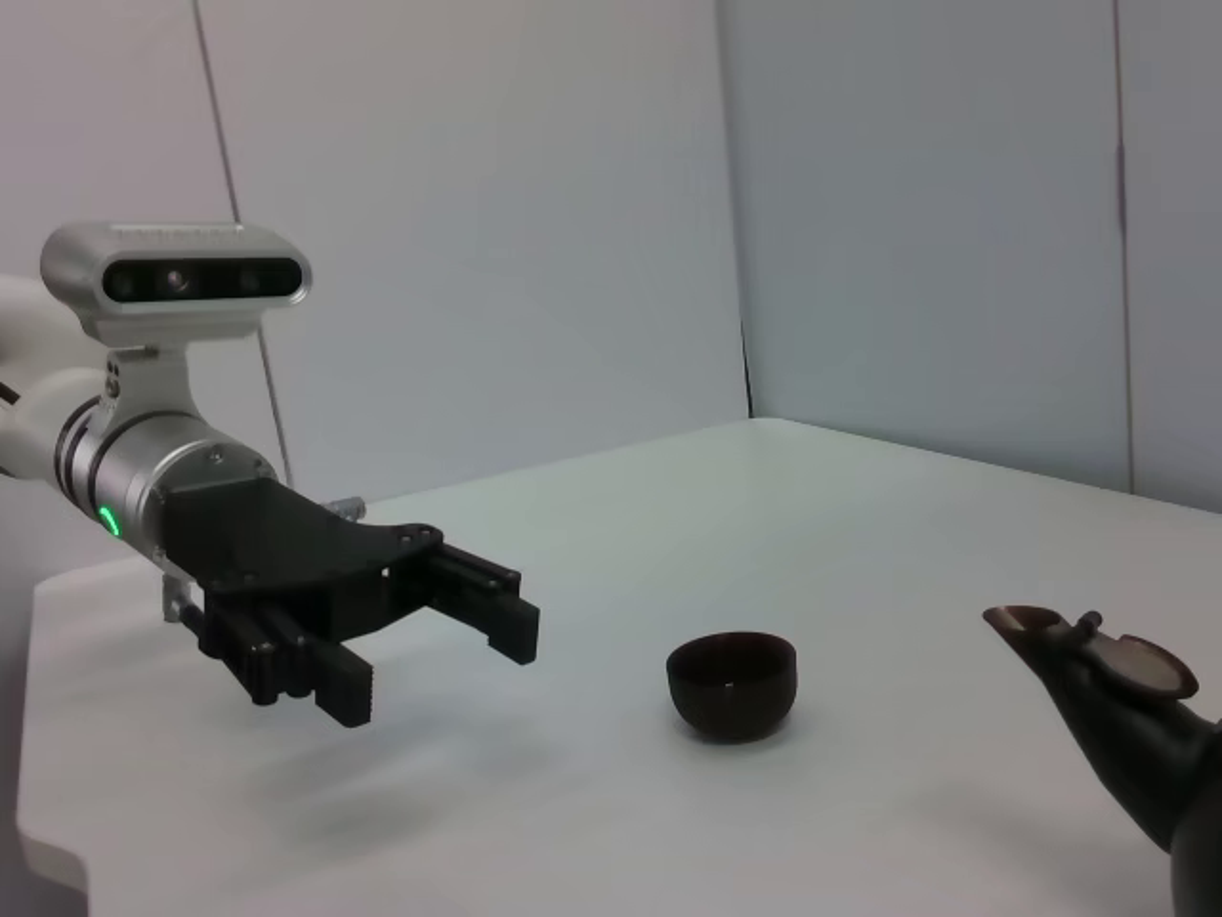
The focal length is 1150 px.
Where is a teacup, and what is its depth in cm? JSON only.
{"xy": [732, 682], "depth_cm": 47.2}
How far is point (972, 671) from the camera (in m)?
0.487
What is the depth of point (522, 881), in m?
0.374
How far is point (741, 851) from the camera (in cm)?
37.5
